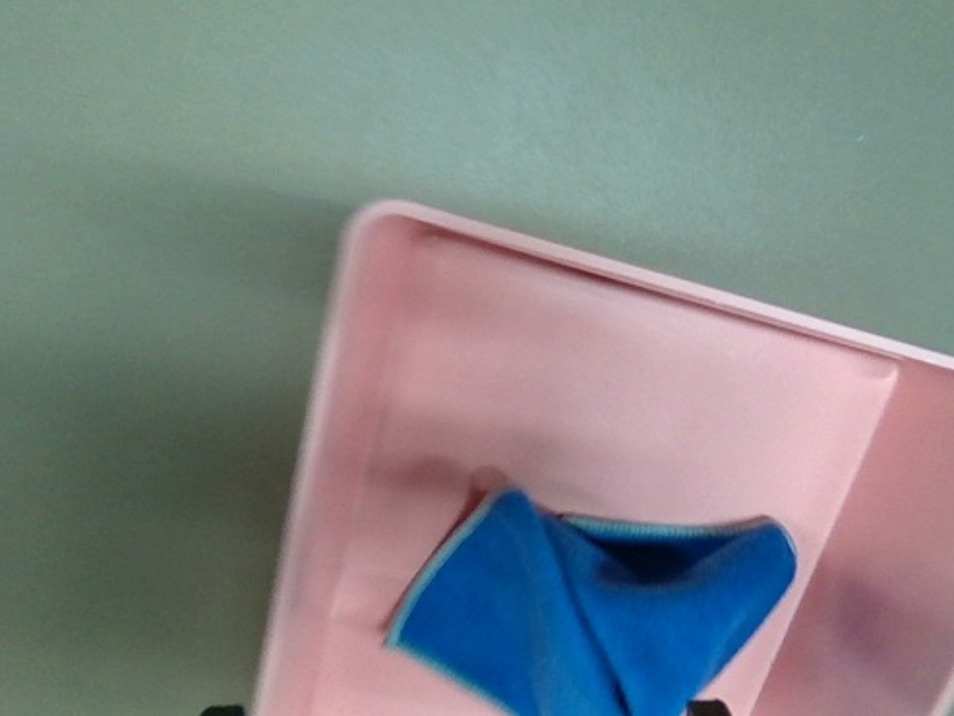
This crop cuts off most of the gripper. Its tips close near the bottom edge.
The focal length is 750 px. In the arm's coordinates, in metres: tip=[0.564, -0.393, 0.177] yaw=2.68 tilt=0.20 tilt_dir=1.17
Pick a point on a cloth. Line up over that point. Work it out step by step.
Cloth: pixel (585, 622)
Going straight down, the gripper lands at: (485, 447)
Gap right in the picture ≈ 0.038 m
Gap up in the picture ≈ -0.046 m
Picture right, in the arm's axes = (cos(yaw), sin(yaw)) = (cos(2.68), sin(2.68)) = (-0.895, 0.445)
Picture up, in the arm's axes = (-sin(yaw), cos(yaw)) = (-0.445, -0.895)
Move = gap right * picture right + gap up * picture up = 0.038 * (-0.895, 0.445) + (-0.046) * (-0.445, -0.895) = (-0.014, 0.058) m
Goal = tip + move = (0.564, -0.393) + (-0.014, 0.058) = (0.550, -0.335) m
Distance to move = sqrt((-0.014)^2 + 0.058^2) = 0.060 m
Lined up before moving (within 0.02 m)? 0.060 >= 0.02, so no
